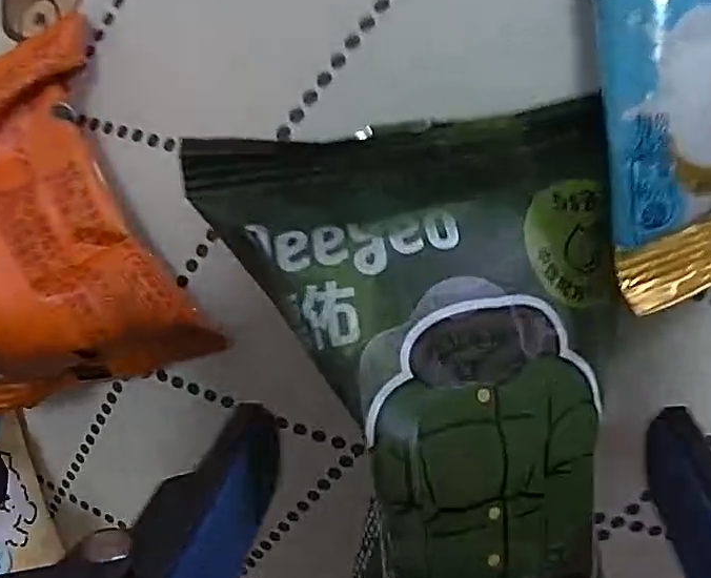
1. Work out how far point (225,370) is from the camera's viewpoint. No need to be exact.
15 cm
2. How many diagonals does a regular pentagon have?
A regular pentagon has five diagonals.
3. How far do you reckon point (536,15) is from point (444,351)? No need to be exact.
6 cm
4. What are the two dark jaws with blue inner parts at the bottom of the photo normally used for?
They are normally used for gripping and picking up objects.
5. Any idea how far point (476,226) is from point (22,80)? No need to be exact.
11 cm
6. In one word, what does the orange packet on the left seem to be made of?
Plastic
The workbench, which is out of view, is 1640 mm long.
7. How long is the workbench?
1640 mm
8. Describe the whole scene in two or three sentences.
Several small, shiny packets lie on a pale surface patterned with dotted black lines. A dark green packet showing a puffy green jacket is in the middle, with an orange one to the left and a blue and gold one at the upper right. Two dark gripper jaws with blue parts reach in from the bottom.
